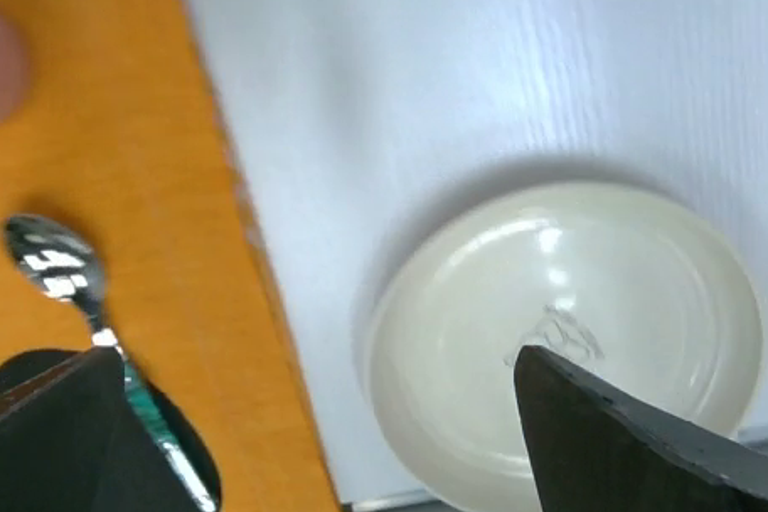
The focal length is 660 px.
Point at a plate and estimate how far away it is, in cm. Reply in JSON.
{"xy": [608, 275], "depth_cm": 33.6}
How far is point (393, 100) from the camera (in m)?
0.312
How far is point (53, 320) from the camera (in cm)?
36.7
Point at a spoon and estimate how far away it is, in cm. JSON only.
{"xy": [58, 261], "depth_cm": 33.4}
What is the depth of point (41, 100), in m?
0.320
